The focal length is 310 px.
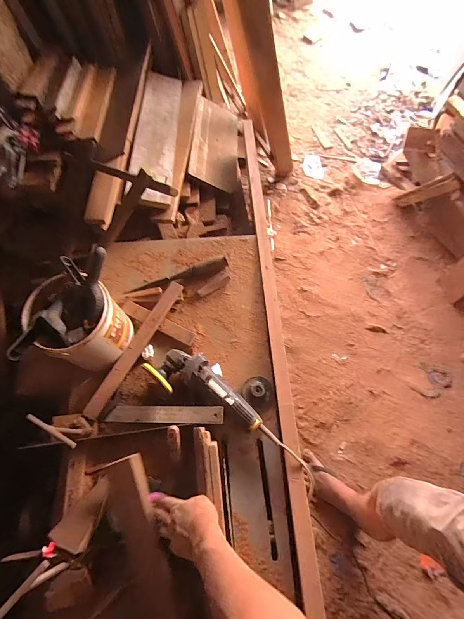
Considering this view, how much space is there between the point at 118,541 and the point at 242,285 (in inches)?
25.83

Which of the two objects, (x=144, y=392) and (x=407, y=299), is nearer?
(x=144, y=392)

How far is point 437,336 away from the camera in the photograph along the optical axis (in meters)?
1.459

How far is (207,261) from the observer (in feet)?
2.882

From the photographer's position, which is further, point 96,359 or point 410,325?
point 410,325

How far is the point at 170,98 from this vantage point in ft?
4.078

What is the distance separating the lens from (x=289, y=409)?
715mm

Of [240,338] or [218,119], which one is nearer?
[240,338]

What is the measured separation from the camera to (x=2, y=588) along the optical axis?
789 mm

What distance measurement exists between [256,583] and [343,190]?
1.980 metres

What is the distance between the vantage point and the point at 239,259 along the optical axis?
0.912 metres

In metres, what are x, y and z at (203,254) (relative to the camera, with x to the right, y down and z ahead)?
(-0.086, -0.167, 0.929)

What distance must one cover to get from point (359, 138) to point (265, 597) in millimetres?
2508

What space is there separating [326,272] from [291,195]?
0.559 metres

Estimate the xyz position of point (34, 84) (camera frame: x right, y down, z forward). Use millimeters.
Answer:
(-617, -703, 955)

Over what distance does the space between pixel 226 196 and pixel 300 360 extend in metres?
0.763

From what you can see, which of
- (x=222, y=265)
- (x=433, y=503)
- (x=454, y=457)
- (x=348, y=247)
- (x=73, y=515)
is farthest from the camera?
(x=348, y=247)

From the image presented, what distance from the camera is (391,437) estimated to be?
1237 mm

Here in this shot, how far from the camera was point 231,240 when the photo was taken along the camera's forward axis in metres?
0.934

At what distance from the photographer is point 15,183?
90.8 centimetres

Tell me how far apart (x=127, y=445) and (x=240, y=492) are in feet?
0.906

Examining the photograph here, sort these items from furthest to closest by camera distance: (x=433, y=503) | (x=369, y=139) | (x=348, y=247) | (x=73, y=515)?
(x=369, y=139) → (x=348, y=247) → (x=73, y=515) → (x=433, y=503)

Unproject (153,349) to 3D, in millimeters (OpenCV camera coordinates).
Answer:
(-204, 105, 796)
